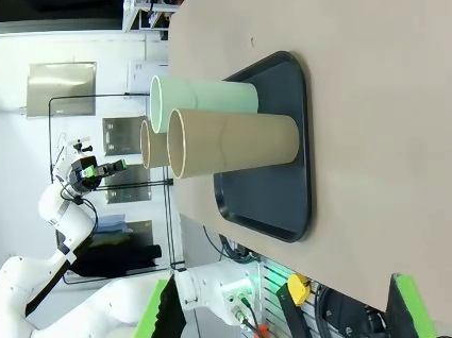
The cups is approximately 3 in in width.
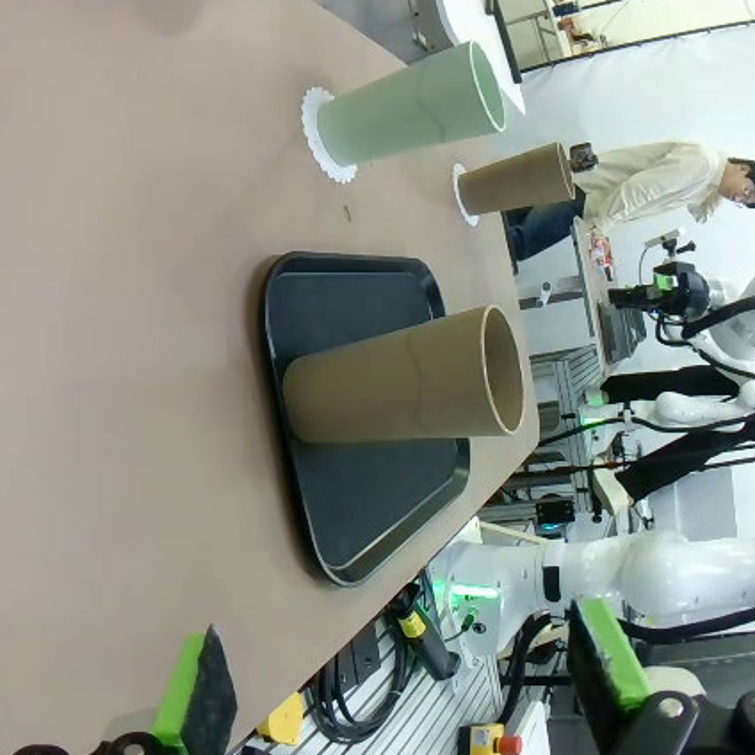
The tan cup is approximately 3 in in width.
